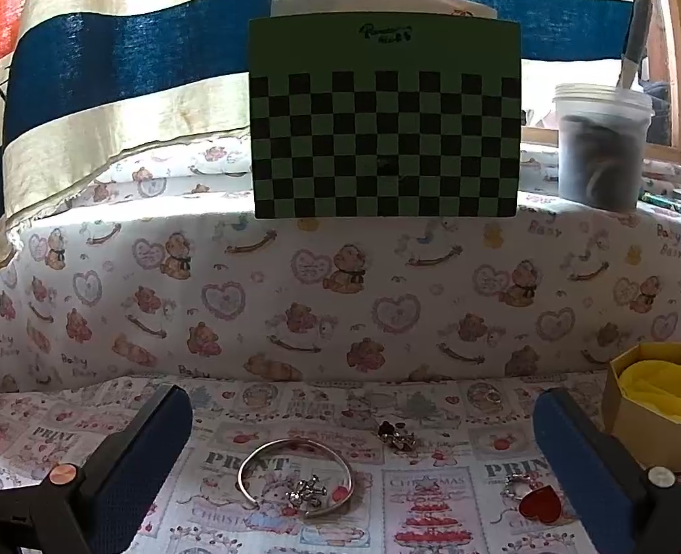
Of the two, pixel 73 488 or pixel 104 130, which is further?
pixel 104 130

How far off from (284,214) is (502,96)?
0.159 meters

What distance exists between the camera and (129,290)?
30.5 cm

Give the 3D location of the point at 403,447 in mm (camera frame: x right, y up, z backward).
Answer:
(40, -111, -242)

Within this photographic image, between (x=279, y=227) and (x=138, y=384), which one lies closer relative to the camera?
(x=279, y=227)

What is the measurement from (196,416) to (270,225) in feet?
0.494

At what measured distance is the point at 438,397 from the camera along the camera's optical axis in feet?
0.962

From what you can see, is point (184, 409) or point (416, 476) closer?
point (184, 409)

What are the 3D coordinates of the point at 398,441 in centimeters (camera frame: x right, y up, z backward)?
(3.8, -10.9, -25.0)

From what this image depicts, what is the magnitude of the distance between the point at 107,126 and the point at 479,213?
257 mm

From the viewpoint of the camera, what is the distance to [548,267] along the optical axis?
0.916 feet

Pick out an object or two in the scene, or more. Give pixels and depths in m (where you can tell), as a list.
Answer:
- red heart pendant (538, 501): 0.185 m
- small silver charm (307, 492): 0.206 m
- small ring (490, 394)
- lidded plastic jar (602, 148): 0.265 m
- green checkered tissue box (385, 123): 0.231 m

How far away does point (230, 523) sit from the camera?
18.3cm

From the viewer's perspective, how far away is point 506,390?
0.294 metres

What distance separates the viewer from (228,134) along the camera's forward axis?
264 millimetres

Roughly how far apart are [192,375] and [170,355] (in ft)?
0.084

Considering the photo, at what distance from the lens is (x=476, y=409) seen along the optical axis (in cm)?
27.7

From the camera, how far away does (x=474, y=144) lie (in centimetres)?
23.2
